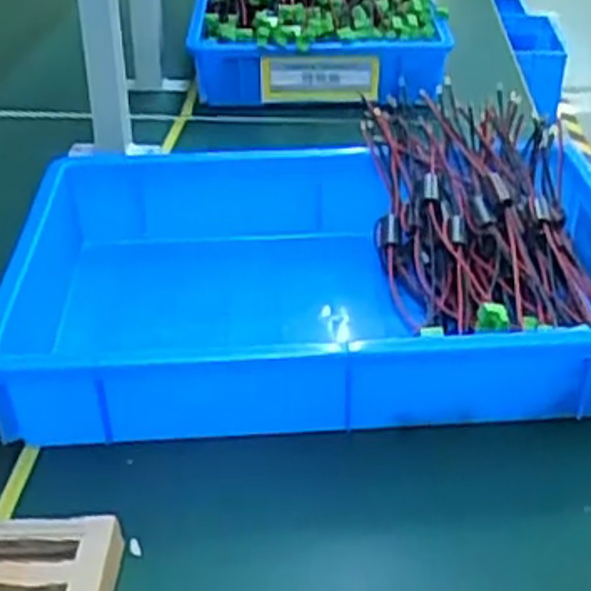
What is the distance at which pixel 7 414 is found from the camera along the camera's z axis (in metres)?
0.571

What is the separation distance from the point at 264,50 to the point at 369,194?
0.228 metres

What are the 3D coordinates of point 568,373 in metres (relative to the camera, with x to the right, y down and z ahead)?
(0.163, 0.046, 0.578)

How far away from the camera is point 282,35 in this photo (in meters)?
0.921

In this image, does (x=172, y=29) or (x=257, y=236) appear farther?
(x=172, y=29)

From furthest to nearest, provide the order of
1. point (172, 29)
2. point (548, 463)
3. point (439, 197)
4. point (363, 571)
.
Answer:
point (172, 29) → point (439, 197) → point (548, 463) → point (363, 571)

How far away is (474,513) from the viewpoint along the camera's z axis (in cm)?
55.3

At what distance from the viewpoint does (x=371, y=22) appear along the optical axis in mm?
1001

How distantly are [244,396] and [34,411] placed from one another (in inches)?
4.74

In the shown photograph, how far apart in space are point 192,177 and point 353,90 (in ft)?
0.927

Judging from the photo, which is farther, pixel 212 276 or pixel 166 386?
pixel 212 276

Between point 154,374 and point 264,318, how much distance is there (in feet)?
0.581

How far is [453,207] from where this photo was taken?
2.487 feet

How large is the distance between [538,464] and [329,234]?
0.281 metres

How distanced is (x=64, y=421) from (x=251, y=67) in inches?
18.42

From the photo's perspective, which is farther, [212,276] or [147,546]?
[212,276]

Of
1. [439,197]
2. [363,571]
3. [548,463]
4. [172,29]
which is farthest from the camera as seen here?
[172,29]

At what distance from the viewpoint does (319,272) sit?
77.3cm

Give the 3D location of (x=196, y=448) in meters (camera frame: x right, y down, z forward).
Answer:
(-0.060, 0.092, 0.598)

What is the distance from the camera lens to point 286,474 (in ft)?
1.933

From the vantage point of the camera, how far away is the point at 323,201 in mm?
775

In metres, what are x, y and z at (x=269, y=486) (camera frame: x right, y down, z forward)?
(-0.015, 0.113, 0.582)

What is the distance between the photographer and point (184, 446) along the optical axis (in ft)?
1.956
